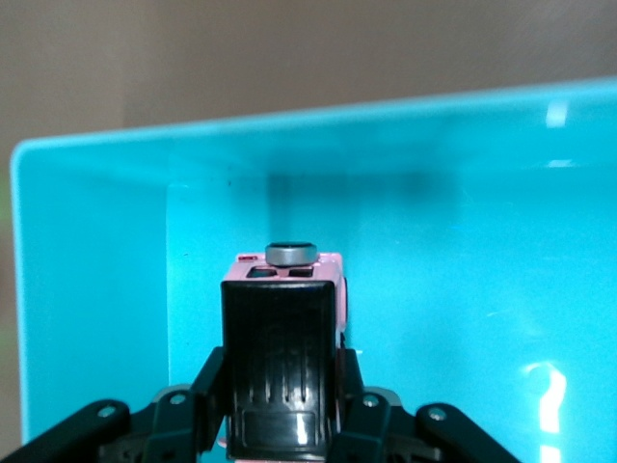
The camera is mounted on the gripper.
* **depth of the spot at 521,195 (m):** 0.186
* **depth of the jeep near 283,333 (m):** 0.133
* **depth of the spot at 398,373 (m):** 0.207
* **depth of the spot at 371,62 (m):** 0.205
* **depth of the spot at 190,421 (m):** 0.104
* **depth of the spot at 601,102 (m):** 0.117
